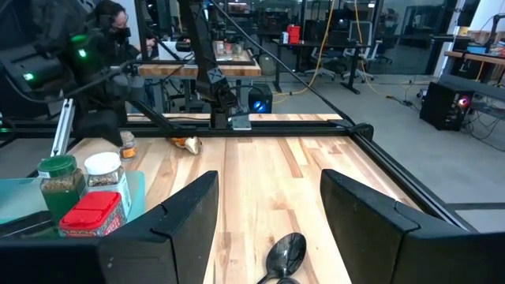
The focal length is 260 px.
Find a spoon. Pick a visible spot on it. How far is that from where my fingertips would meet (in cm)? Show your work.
Where the fingertips would meet: at (276, 186), depth ≈ 10.9 cm
Spoon: at (285, 254), depth ≈ 34.6 cm
Ahead = object depth - fingertip depth = 34.6 - 10.9 = 23.7 cm
Right of the fingertips ≈ 3.5 cm
Down from the fingertips ≈ 13.3 cm
Distance = √(ahead² + right² + down²) = √(23.7² + 3.5² + 13.3²) = 27.4 cm
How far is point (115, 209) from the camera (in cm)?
33.0
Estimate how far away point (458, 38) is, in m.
3.25
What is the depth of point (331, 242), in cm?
39.0
